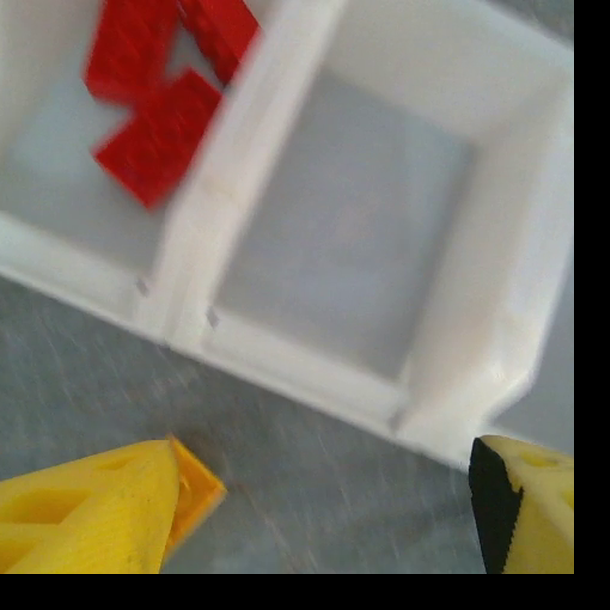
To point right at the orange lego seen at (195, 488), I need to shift 52 millimeters left and 91 millimeters down.
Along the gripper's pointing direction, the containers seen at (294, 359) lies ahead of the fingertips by 93 millimeters.
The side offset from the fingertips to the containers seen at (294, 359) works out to 10 millimeters left.
